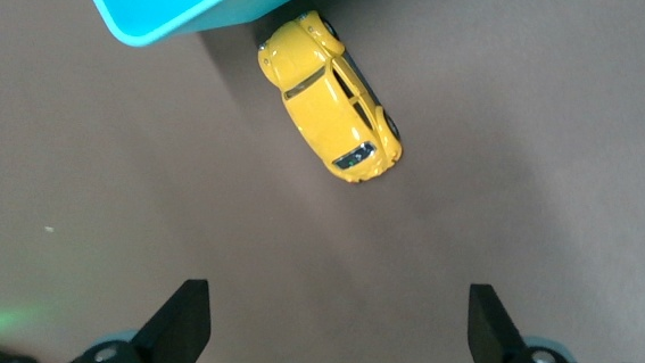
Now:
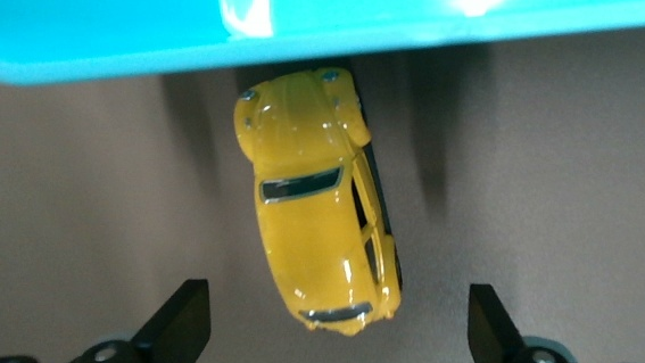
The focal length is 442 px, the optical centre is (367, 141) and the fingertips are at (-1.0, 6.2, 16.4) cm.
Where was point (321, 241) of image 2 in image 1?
[326, 110]
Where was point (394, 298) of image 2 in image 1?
[393, 143]
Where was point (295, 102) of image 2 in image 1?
[288, 39]
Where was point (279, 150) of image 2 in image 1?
[287, 70]
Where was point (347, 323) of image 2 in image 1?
[367, 163]
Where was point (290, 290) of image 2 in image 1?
[320, 147]
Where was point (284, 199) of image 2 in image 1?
[298, 94]
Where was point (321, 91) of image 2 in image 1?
[300, 27]
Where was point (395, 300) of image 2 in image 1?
[395, 145]
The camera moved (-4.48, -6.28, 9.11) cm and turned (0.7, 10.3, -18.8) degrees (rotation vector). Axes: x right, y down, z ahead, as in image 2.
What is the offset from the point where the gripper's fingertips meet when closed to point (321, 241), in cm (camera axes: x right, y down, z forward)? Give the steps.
In image 1: (326, 110)
Lens distortion: small
With the camera's turn undone = (326, 110) rotated by (-0.7, -10.3, 18.8) degrees = (257, 89)
Disparity in y = 89 - 241 = -152 px
Pixels from centre = 89 - 141 = -52 px
Depth = (focal length × move down - pixels from centre × move ahead) / disparity = (442 × (-6.28) - (-52) × 9.11) / (-152) = (-2775.76 - (-473.72)) / (-152) = -2302.04 / (-152) = 15.1 cm
Right of the camera = (x - centre x) × depth / focal length = (321 - 367) × 15.1 / 442 = -1.6 cm
Down from the camera = (y - centre y) × depth / focal length = (241 - 141) × 15.1 / 442 = 3.4 cm
Offset = (right, down, depth) - fingertips = (-1.6, 3.4, 15.1) - (-1.0, 6.2, 16.4) = (-0.6, -2.8, -1.3) cm
Would the fingertips close on that exact spot? no
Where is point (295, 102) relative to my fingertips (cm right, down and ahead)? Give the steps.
In image 1: (288, 39)
Lens distortion: small
With the camera's turn undone = (288, 39) rotated by (-0.7, -10.3, 18.8) degrees = (243, 6)
Disparity in y = 6 - 102 = -96 px
Pixels from centre = 6 - 141 = -135 px
Depth = (focal length × move down - pixels from centre × move ahead) / disparity = (442 × (-6.28) - (-135) × 9.11) / (-96) = (-2775.76 - (-1229.85)) / (-96) = -1545.91 / (-96) = 16.1 cm
Right of the camera = (x - centre x) × depth / focal length = (295 - 367) × 16.1 / 442 = -2.6 cm
Down from the camera = (y - centre y) × depth / focal length = (102 - 141) × 16.1 / 442 = -1.4 cm
Offset = (right, down, depth) - fingertips = (-2.6, -1.4, 16.1) - (-1.0, 6.2, 16.4) = (-1.6, -7.6, -0.3) cm
Would the fingertips close on that exact spot? no
